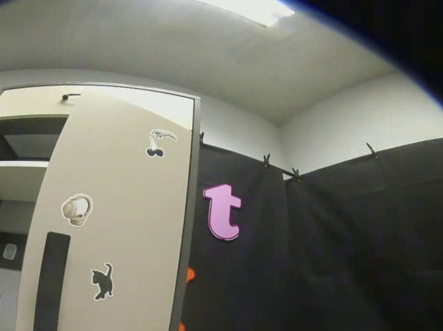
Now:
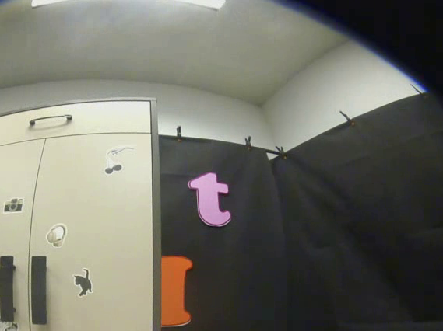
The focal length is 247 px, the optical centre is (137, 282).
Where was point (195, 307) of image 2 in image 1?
[192, 319]
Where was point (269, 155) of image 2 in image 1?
[284, 176]
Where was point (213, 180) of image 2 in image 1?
[228, 193]
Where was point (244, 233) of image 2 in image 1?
[249, 250]
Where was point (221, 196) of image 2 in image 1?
[233, 209]
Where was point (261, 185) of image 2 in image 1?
[272, 204]
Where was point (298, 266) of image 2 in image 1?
[297, 290]
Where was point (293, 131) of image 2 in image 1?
[310, 156]
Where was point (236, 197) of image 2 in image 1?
[247, 213]
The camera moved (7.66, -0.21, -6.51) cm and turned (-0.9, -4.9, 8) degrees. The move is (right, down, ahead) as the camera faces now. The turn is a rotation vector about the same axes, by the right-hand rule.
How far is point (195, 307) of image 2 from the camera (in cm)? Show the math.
Match in image 1: (192, 319)
Lens distortion: too large to triangulate
Depth by eye: about 101.4 cm
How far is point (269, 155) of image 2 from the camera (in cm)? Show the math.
Match in image 1: (284, 176)
Lens distortion: too large to triangulate
Depth by eye: about 114.6 cm
